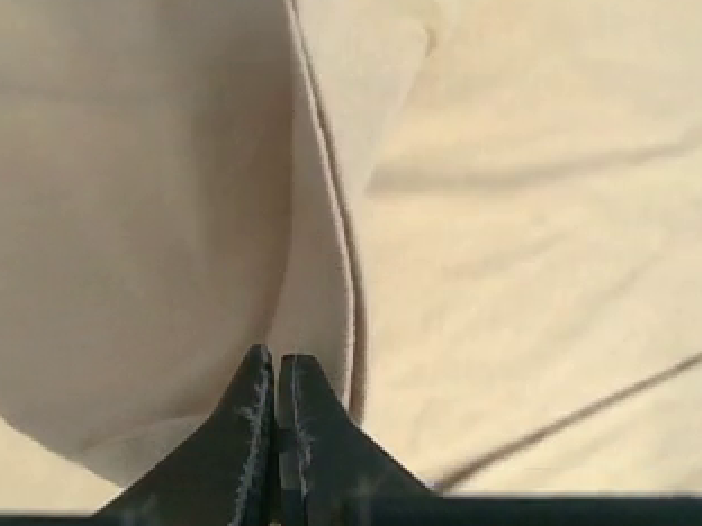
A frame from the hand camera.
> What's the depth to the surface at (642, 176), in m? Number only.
0.378
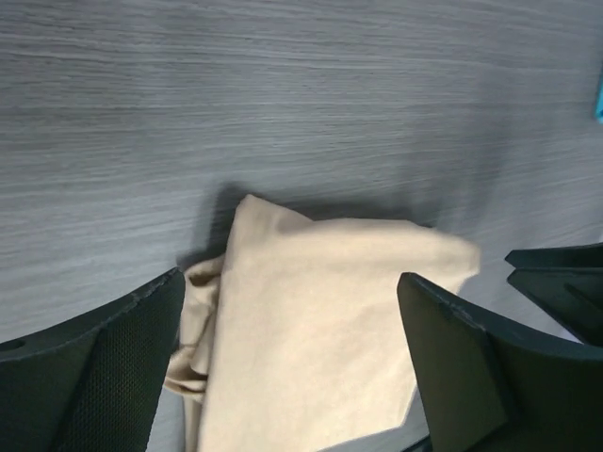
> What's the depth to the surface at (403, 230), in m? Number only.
0.280
